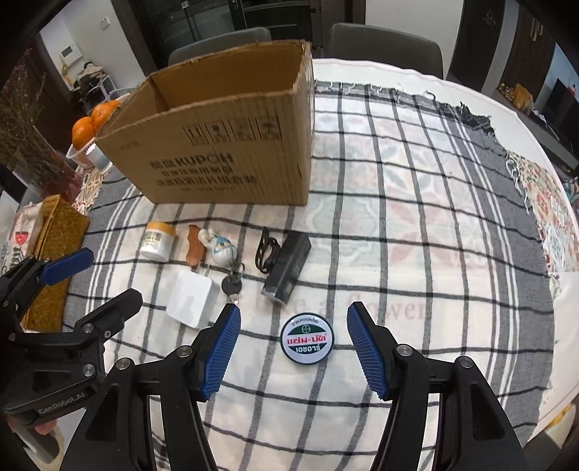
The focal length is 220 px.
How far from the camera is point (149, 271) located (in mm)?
245

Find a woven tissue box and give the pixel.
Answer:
(54, 246)

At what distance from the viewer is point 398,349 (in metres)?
0.071

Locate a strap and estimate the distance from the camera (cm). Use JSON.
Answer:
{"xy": [260, 256], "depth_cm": 23.1}

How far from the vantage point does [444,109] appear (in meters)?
0.326

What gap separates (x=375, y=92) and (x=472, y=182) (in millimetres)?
261

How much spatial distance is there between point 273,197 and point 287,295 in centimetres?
10.8

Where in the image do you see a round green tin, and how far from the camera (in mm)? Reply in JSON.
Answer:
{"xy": [308, 338], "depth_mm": 185}

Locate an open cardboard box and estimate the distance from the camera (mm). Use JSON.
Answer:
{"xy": [224, 152], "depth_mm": 177}

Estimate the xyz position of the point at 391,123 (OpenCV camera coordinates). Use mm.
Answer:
(167, -212, 307)

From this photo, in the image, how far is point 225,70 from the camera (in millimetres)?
209

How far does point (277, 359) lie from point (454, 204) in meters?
0.290

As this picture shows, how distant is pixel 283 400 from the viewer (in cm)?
17.9

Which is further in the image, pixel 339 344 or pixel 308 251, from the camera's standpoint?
pixel 308 251

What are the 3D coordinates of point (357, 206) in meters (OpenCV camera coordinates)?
(0.076, -0.050, 0.250)

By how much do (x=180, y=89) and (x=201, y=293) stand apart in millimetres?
287

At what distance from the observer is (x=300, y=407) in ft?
0.573

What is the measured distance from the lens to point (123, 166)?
197mm

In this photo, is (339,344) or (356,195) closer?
(339,344)

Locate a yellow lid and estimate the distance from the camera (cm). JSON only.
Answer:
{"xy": [161, 228], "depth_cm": 22.6}

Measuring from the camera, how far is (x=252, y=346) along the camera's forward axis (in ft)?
0.666

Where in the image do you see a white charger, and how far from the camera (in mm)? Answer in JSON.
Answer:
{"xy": [190, 299], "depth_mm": 204}

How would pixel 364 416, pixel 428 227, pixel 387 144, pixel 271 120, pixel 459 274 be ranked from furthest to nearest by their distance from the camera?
pixel 387 144 > pixel 428 227 > pixel 459 274 > pixel 364 416 > pixel 271 120
